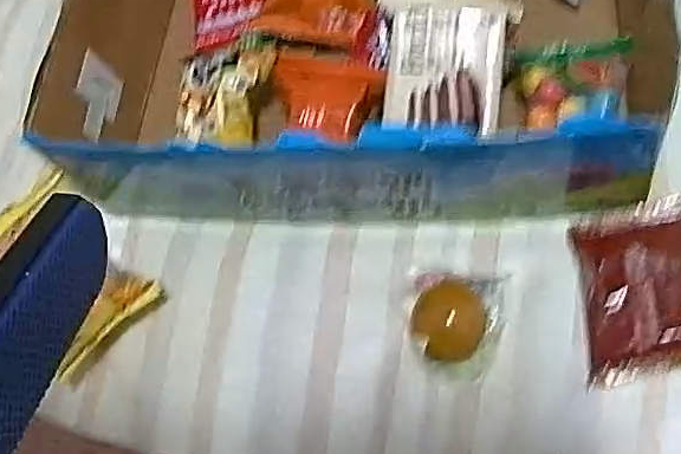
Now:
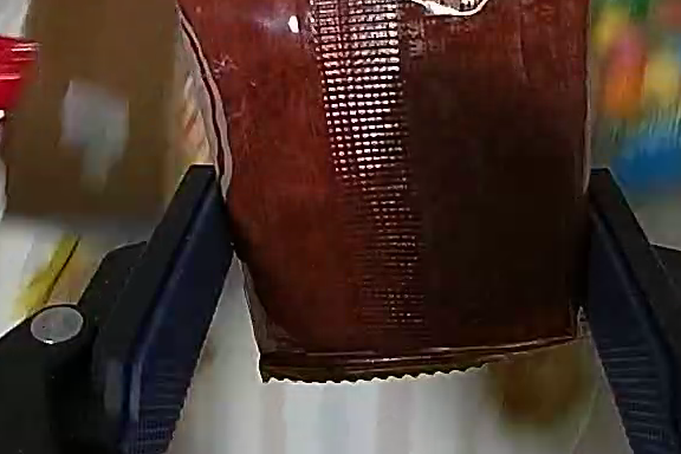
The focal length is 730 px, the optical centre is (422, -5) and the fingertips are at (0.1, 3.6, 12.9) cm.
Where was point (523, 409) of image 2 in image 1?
[438, 352]
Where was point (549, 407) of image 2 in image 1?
[460, 350]
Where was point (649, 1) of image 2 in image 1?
[568, 64]
